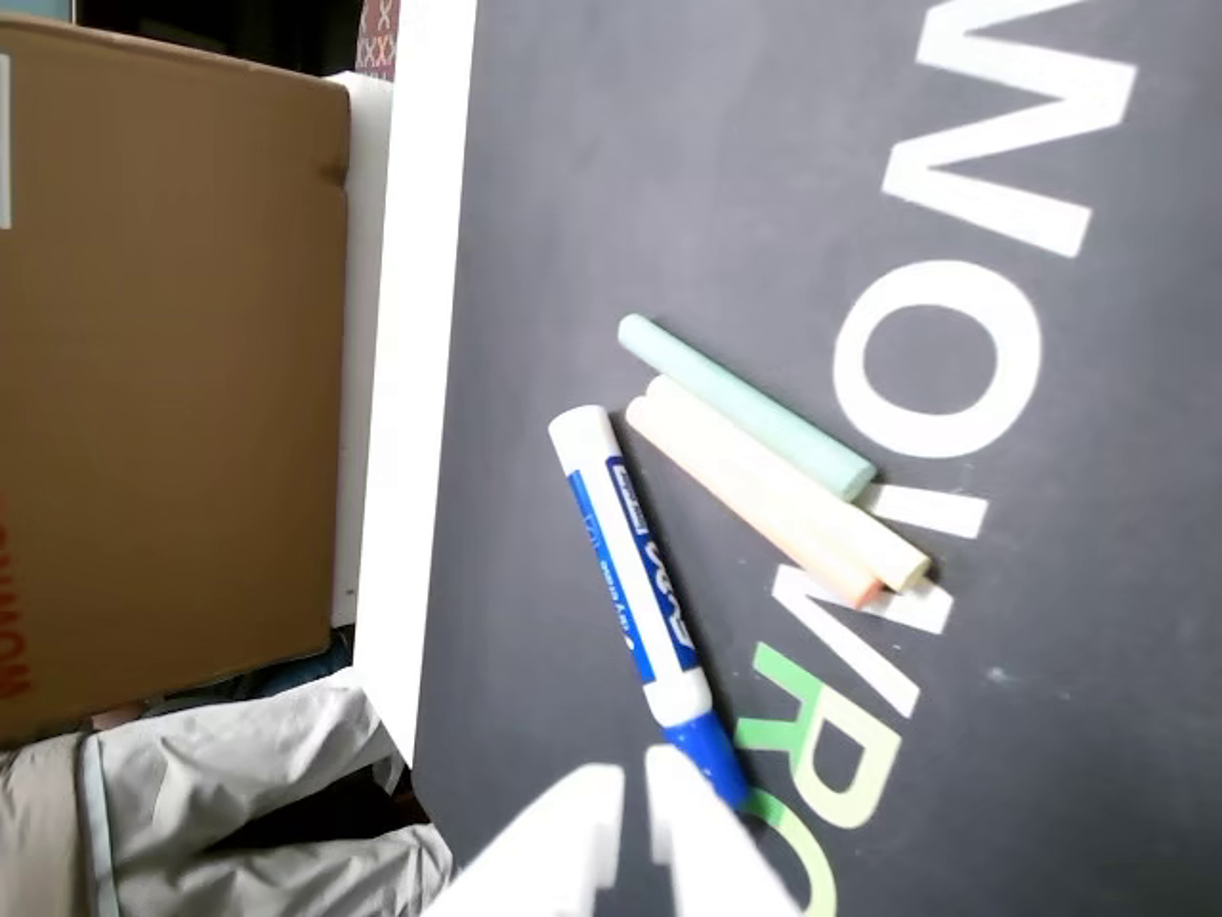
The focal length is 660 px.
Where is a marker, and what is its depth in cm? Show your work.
Pixel: (636, 583)
Edges: (621, 623), (677, 602)
Size in the image = √((677 − 621)² + (623 − 602)²) = 60 px
Real size ≈ 1.6 cm
Depth = focal length × real size ÷ size in the image = 660 × 1.6 ÷ 60 = 17.6 cm
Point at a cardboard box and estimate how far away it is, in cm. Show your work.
Pixel: (170, 365)
Edges: (173, 48), (173, 688)
Size in the image = 688 − 48 = 640 px
Real size ≈ 40.2 cm
Depth = focal length × real size ÷ size in the image = 660 × 40.2 ÷ 640 = 41.5 cm
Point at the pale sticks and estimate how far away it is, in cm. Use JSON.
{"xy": [762, 469], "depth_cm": 15.6}
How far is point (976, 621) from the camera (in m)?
0.131
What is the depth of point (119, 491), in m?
0.404
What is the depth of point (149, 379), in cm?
39.2
